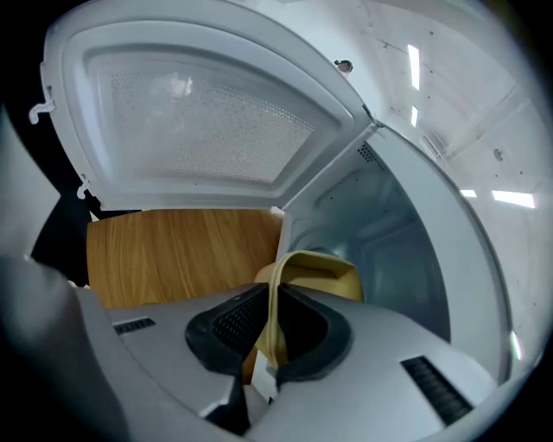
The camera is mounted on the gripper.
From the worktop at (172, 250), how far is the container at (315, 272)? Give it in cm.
around 21.0 centimeters
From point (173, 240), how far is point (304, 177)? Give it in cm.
around 24.3 centimeters
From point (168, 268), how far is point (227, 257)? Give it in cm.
around 9.3 centimeters
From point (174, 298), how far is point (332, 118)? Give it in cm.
around 33.0 centimeters
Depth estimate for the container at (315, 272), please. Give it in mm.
around 158 millimeters
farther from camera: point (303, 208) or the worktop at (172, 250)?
point (303, 208)
